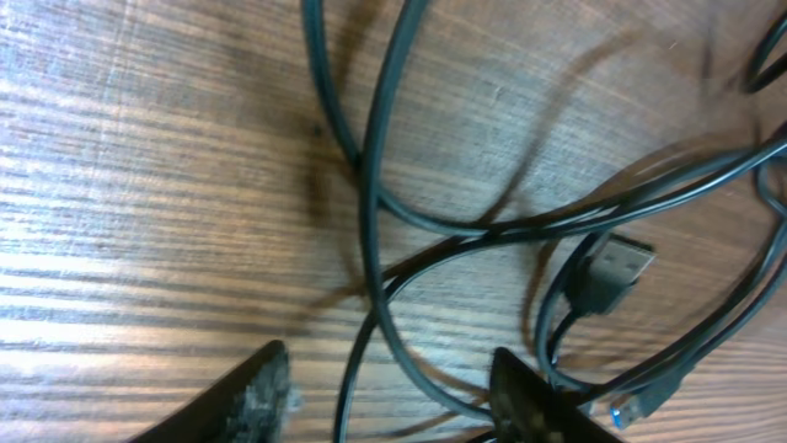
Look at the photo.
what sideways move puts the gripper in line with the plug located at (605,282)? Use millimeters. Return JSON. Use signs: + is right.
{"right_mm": 78}
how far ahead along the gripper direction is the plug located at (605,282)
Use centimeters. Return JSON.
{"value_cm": 5.0}
